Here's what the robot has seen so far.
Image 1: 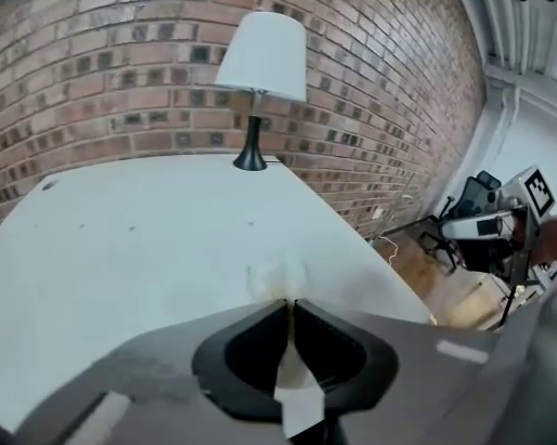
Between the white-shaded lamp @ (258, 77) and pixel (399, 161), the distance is 108.7 centimetres.
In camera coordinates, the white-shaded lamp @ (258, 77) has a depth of 24.2 centimetres.
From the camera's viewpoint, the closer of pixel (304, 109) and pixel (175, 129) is pixel (175, 129).
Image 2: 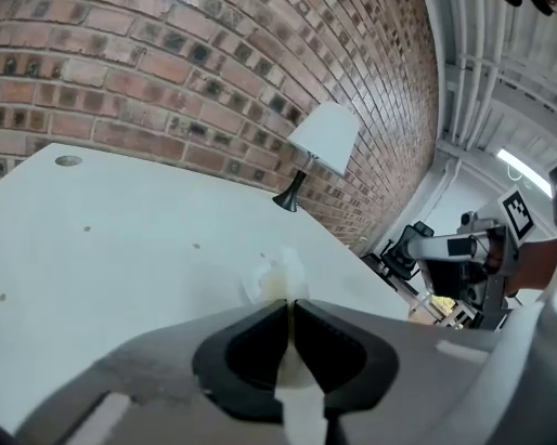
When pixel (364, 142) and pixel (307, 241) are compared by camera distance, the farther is pixel (364, 142).
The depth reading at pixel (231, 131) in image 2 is 43.0 centimetres.
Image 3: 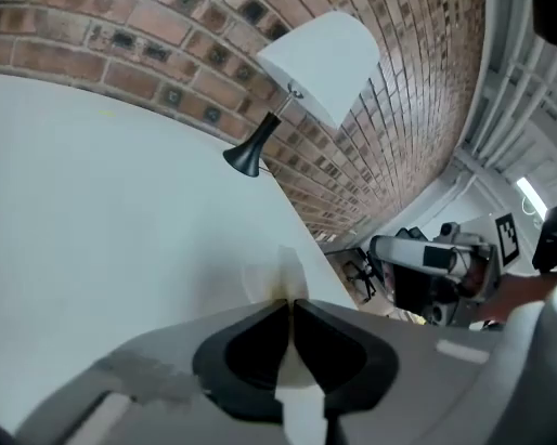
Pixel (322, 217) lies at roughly 111.2 centimetres from the camera.
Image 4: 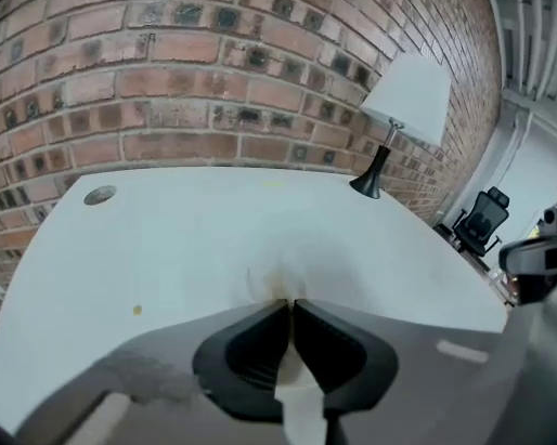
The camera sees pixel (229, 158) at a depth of 34.5 centimetres.
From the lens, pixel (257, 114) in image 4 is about 30.3 centimetres away.
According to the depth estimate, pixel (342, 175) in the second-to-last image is 79.7 centimetres from the camera.
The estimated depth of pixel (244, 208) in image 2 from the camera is 39.9 centimetres.
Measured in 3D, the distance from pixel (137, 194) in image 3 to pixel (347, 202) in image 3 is 114.9 centimetres.
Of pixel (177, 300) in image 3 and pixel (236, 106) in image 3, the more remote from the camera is pixel (236, 106) in image 3.
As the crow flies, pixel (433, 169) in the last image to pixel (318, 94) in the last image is 102.8 centimetres.
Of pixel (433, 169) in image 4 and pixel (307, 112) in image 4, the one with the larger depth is pixel (433, 169) in image 4.
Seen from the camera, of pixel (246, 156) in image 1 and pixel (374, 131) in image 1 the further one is pixel (374, 131) in image 1.
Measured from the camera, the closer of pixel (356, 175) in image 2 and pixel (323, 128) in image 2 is pixel (323, 128) in image 2.
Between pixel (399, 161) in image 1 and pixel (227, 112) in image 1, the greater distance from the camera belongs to pixel (399, 161) in image 1.
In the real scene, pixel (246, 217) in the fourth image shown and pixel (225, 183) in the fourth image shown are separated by 10.4 centimetres, point to point.
